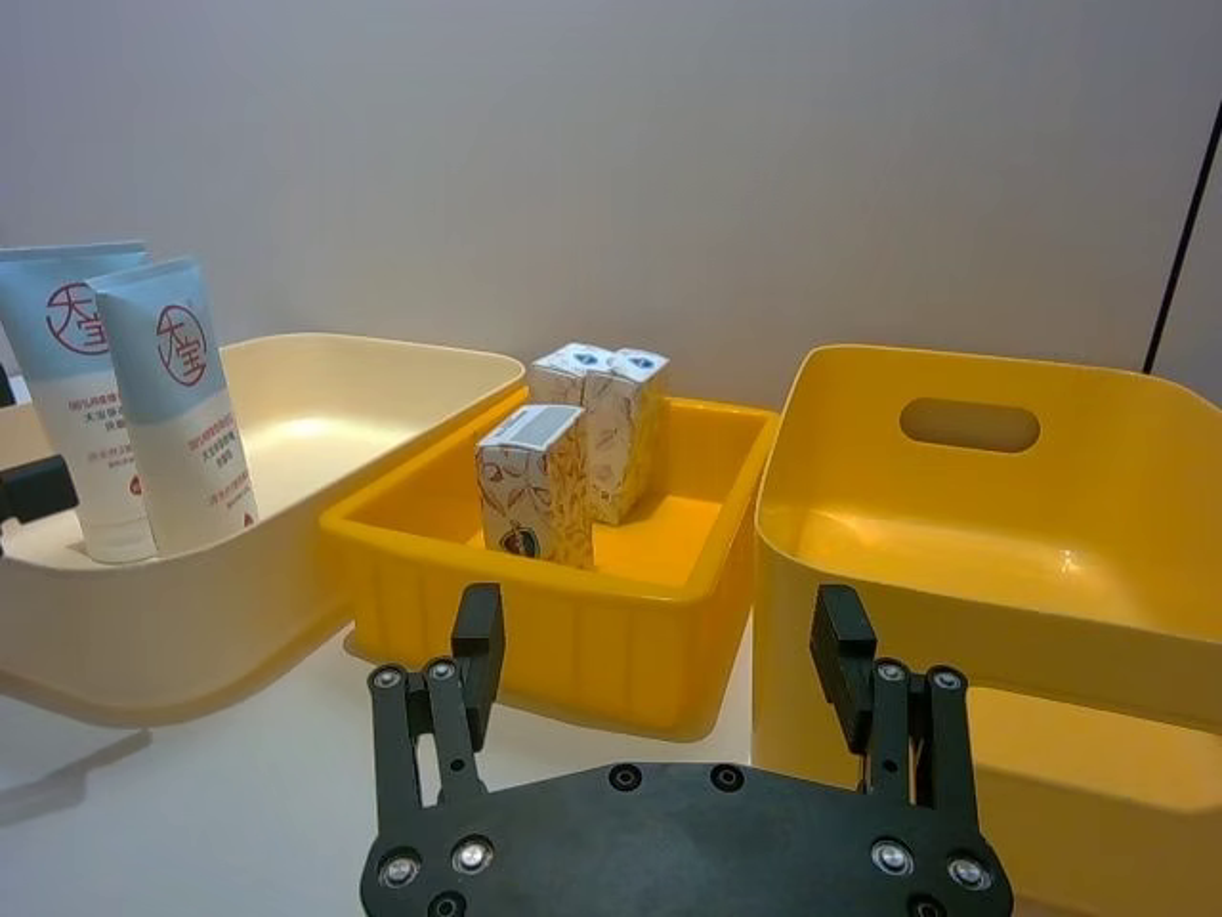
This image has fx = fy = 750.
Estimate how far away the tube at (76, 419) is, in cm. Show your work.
Real size ~ 15.3 cm
Endpoints: (71, 246), (80, 525)
Size in the image = sqrt((80 - 71)**2 + (525 - 246)**2) = 279 px
Depth = focal length * real size / size in the image = 750 * 15.3 / 279 = 41.1 cm
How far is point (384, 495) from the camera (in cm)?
36.8
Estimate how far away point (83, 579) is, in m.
0.280
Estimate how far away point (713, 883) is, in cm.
10.5
